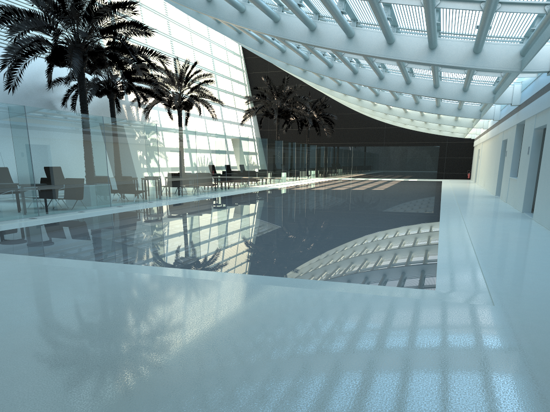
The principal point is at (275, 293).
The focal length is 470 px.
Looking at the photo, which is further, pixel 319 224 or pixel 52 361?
pixel 319 224

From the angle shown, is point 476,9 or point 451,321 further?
point 476,9

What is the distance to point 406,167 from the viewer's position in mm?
39088

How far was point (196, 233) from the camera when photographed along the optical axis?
952 cm

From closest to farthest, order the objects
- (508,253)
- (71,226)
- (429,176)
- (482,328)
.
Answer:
1. (482,328)
2. (508,253)
3. (71,226)
4. (429,176)

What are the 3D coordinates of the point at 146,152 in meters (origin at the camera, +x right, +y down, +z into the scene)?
(-4.38, -4.83, 16.02)

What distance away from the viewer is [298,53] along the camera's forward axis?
1620cm

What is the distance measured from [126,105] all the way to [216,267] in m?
22.5

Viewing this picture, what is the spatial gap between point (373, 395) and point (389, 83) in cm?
1628

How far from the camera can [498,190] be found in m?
20.0

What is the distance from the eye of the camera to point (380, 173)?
3991 centimetres

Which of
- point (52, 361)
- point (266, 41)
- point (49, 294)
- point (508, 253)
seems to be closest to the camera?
point (52, 361)

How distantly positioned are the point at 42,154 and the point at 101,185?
7.52 ft

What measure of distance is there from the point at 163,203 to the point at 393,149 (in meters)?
28.1

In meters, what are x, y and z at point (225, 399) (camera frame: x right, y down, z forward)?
(-0.30, 0.64, 2.79)

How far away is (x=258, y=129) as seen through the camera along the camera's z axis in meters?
43.5

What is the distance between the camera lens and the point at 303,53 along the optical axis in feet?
54.4

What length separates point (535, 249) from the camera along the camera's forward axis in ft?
25.2

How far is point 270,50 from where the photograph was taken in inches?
694

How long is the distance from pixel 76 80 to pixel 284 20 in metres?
12.4

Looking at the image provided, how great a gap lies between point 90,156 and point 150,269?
8.80 meters

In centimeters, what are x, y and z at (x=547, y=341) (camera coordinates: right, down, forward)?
(215, 39, 370)

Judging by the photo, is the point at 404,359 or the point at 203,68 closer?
the point at 404,359
